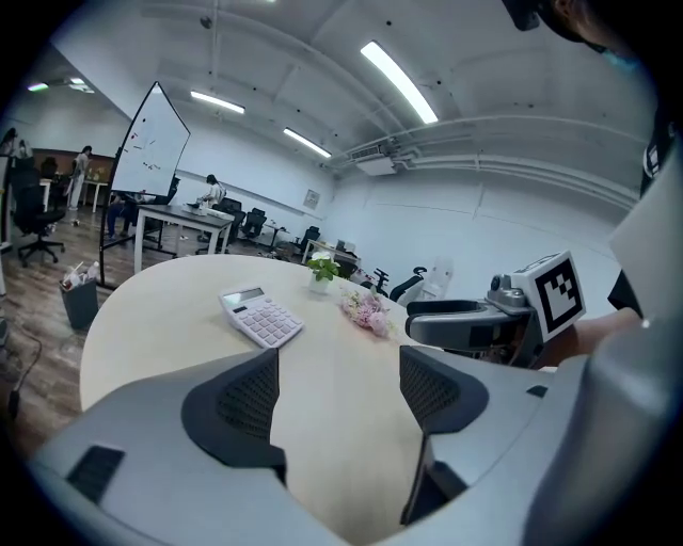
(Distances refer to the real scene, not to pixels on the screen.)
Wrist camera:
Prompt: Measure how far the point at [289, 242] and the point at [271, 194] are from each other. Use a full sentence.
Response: From the point at [289, 242] to the point at [271, 194] it is 163 cm.

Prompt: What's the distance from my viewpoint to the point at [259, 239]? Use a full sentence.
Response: The estimated depth of the point at [259, 239] from the camera is 461 cm.

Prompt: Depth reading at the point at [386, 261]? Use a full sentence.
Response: In camera coordinates, the point at [386, 261] has a depth of 338 cm.

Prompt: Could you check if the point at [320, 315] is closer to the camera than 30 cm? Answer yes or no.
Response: no

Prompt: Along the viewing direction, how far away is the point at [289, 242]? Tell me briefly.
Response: The point at [289, 242] sits 517 cm from the camera.

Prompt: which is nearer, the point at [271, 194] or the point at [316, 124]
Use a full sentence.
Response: Weighing the point at [271, 194] against the point at [316, 124] for camera distance, the nearer is the point at [316, 124].

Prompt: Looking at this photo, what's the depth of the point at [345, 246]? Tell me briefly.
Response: The depth of the point at [345, 246] is 408 cm.

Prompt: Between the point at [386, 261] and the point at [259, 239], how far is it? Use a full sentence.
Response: A string stretched from the point at [259, 239] to the point at [386, 261] would measure 378 cm.

